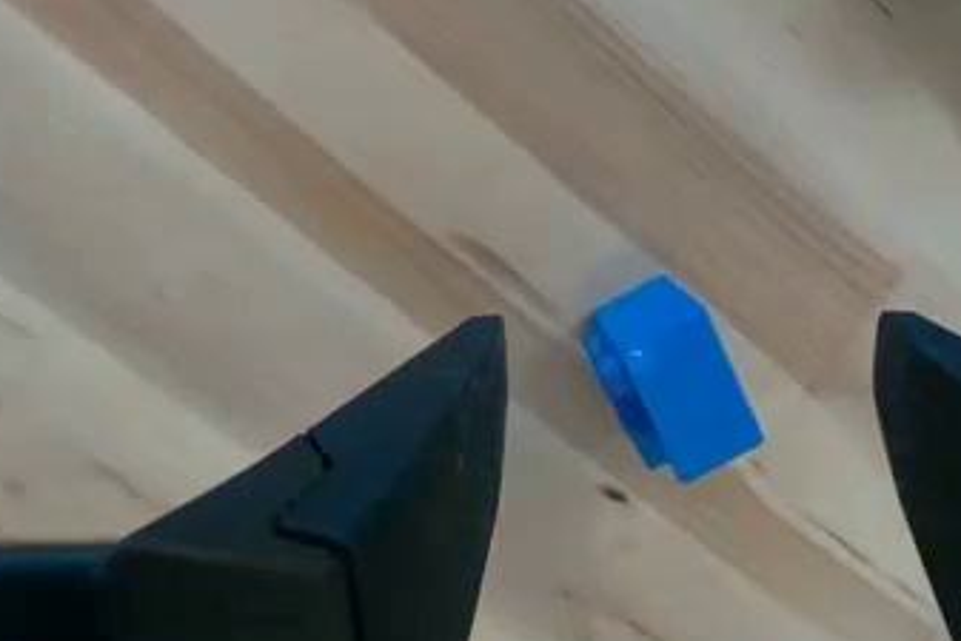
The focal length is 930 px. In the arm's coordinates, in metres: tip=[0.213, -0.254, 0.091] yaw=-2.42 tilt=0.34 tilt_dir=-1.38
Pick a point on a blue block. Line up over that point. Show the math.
Blue block: pixel (663, 366)
Where the gripper would land: (574, 245)
Error right in the image ≈ 0.013 m
Error up in the image ≈ -0.020 m
Image right, in the arm's axes = (cos(yaw), sin(yaw)) = (cos(-2.42), sin(-2.42)) = (-0.751, -0.661)
Image up, in the arm's axes = (-sin(yaw), cos(yaw)) = (0.661, -0.751)
Move = error right × image right + error up × image up = 0.013 × (-0.751, -0.661) + (-0.020) × (0.661, -0.751) = (-0.023, 0.006) m
New position = tip + move = (0.213, -0.254) + (-0.023, 0.006) = (0.190, -0.248) m
Distance to move = √((-0.023)² + 0.006²) = 0.024 m
Lined up before moving (within 0.02 m)? 0.024 ≥ 0.02, so no
